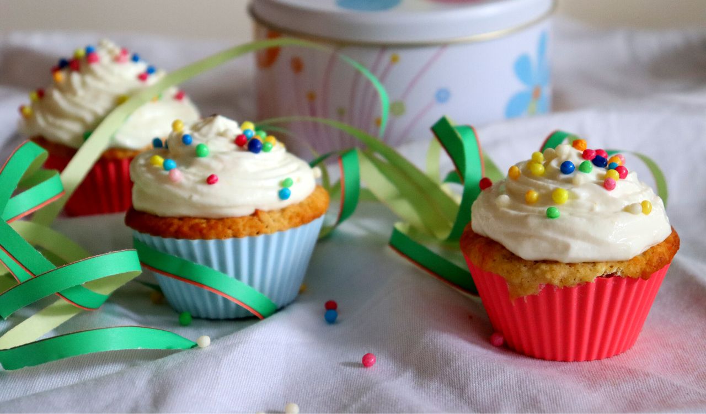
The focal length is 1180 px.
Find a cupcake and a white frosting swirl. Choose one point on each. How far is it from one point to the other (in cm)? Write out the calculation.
Cupcake: at (568, 254), depth: about 37.7 cm
White frosting swirl: at (578, 216), depth: about 37.8 cm
Offset in the image plane: about 1.2 cm
Depth offset = 37.8 - 37.7 = 0.1 cm
Distance = sqrt(offset in the image plane^2 + depth offset^2) = sqrt(1.2^2 + 0.1^2) = 1.2 cm
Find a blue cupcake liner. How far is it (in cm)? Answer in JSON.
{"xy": [241, 264], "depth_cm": 42.9}
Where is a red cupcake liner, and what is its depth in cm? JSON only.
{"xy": [570, 315], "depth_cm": 39.2}
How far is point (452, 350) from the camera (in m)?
0.397
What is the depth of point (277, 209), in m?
0.426
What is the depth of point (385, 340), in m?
0.412
